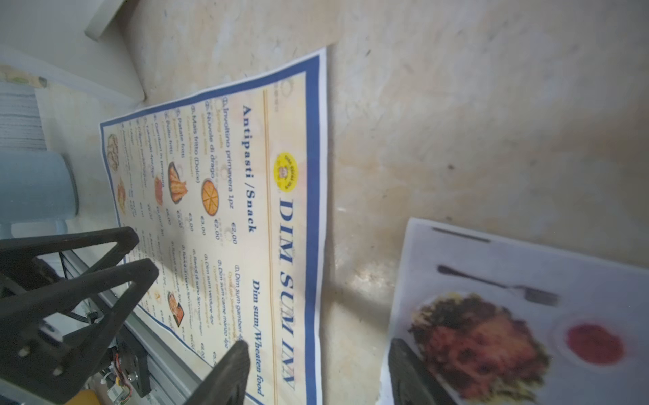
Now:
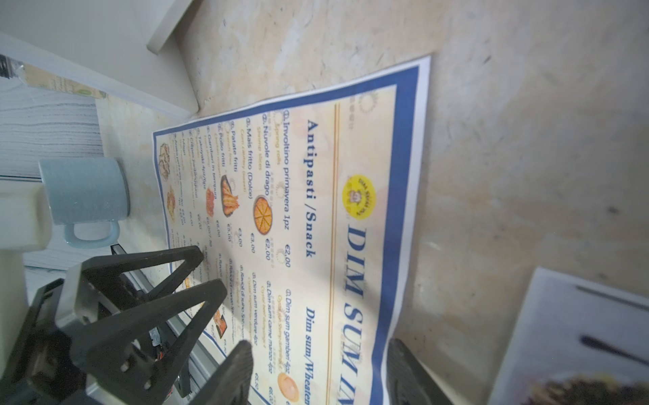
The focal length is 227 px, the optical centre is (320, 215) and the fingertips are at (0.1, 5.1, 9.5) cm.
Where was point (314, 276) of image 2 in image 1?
[256, 249]
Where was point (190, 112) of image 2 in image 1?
[136, 101]
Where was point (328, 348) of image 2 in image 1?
[271, 316]
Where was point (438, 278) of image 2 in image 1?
[348, 237]
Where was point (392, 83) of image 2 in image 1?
[302, 70]
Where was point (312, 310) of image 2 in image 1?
[257, 282]
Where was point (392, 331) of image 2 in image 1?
[319, 289]
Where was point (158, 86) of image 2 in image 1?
[98, 73]
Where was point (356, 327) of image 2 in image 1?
[289, 293]
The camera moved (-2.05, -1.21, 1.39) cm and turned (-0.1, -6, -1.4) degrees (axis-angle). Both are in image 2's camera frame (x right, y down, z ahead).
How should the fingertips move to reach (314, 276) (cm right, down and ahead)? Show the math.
Same point in image 1: (256, 249)
Lens distortion: small
Corrected for the turn = (256, 249) rotated by (0.1, 6, 1.4) degrees = (280, 247)
Disparity in x = 280 - 314 = -34 px
Pixels from centre = 280 - 320 = -40 px
Depth = (focal length × move right - pixels from centre × move ahead) / disparity = (227 × (-2.05) - (-40) × 1.39) / (-34) = (-465.35 - (-55.6)) / (-34) = -409.75 / (-34) = 12.1 cm
Right of the camera ≈ -0.3 cm
Down from the camera ≈ 3.0 cm
From the fingertips = (right, down, depth) - fingertips = (-0.3, 3.0, 12.1) - (0.1, 5.1, 9.5) = (-0.4, -2.1, 2.6) cm
Between the fingers? no
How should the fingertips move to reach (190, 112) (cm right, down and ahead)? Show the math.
Same point in image 1: (136, 101)
Lens distortion: small
Corrected for the turn = (136, 101) rotated by (0.1, 6, 1.4) degrees = (175, 105)
Disparity in x = 175 - 190 = -15 px
Pixels from centre = 175 - 320 = -145 px
Depth = (focal length × move right - pixels from centre × move ahead) / disparity = (227 × (-2.05) - (-145) × 1.39) / (-15) = (-465.35 - (-201.55)) / (-15) = -263.8 / (-15) = 17.6 cm
Right of the camera ≈ -10.1 cm
Down from the camera ≈ -7.4 cm
From the fingertips = (right, down, depth) - fingertips = (-10.1, -7.4, 17.6) - (0.1, 5.1, 9.5) = (-10.2, -12.5, 8.1) cm
Between the fingers? no
